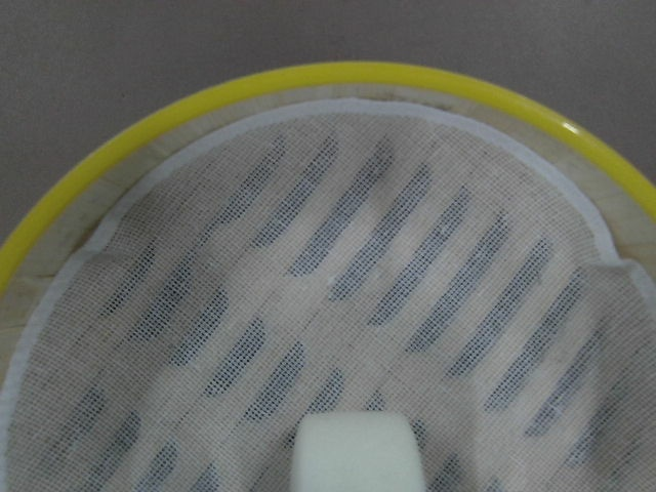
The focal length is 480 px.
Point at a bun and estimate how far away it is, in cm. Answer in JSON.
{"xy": [359, 453], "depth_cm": 12.5}
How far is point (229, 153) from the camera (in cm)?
16.4
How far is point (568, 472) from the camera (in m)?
0.161
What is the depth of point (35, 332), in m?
0.150
